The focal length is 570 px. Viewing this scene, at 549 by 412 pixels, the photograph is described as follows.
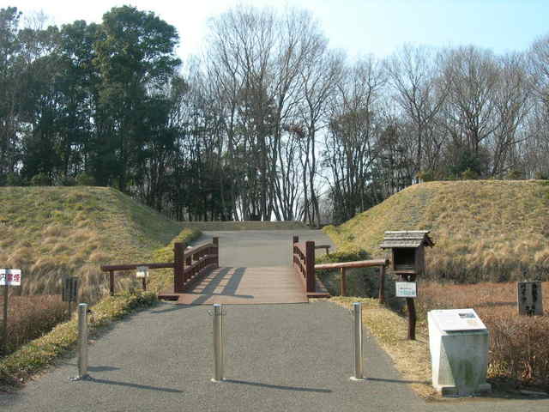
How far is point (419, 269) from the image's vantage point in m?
9.17

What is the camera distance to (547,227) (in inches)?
949

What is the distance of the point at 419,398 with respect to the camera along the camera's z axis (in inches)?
238

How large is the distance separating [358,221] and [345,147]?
1826 centimetres

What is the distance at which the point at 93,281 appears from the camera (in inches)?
727

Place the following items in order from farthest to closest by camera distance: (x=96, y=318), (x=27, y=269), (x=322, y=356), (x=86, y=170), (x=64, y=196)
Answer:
(x=86, y=170), (x=64, y=196), (x=27, y=269), (x=96, y=318), (x=322, y=356)

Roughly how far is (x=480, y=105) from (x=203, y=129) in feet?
75.6

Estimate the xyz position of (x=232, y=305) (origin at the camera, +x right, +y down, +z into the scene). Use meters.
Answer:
(-0.87, 2.06, 11.77)

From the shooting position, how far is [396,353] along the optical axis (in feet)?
26.0

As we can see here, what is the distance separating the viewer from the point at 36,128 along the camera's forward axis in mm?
45219

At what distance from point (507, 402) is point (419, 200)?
2325 centimetres

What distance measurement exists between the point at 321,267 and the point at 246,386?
954cm

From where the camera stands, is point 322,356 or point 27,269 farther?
point 27,269

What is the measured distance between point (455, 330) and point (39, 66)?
1690 inches

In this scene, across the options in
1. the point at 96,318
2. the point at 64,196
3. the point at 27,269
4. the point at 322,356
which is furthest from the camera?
the point at 64,196

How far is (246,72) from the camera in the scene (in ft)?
142

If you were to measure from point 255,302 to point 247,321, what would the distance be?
197 centimetres

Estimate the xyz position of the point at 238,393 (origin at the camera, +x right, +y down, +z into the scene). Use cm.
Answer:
(-39, 201, 614)

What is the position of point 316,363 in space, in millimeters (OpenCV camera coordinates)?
(546, 2025, 7348)

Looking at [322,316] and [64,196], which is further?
[64,196]

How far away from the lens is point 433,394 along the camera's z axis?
6.16 meters

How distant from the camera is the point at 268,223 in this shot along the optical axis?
3784 cm

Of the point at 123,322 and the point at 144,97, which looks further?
the point at 144,97
